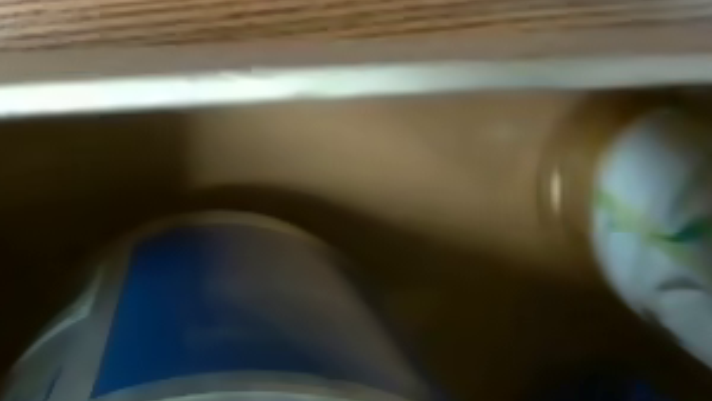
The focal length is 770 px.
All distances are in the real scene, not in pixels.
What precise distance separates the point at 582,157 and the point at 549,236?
0.066ft

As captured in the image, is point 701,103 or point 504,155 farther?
point 504,155

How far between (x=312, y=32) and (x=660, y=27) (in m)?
0.075

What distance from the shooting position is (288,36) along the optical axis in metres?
0.159

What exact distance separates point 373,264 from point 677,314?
0.199 ft

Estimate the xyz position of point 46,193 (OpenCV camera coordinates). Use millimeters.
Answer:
(-66, -2, 156)

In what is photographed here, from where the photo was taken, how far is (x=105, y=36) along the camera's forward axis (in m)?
0.153

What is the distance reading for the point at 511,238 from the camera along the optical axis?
0.177 metres

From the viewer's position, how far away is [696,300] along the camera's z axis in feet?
0.445

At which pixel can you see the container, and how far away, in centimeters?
[202,86], 5.9 centimeters

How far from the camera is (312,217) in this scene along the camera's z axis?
0.550 feet

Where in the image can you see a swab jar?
(231, 364)

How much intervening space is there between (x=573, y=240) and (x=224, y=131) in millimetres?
80

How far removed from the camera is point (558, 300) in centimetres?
18.2

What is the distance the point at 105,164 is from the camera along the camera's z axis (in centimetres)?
15.6

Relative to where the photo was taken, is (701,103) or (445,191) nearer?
(701,103)

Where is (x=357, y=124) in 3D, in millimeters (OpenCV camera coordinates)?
(0, -16, 165)

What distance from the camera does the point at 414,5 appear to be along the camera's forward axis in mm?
163

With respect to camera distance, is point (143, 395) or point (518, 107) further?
point (518, 107)
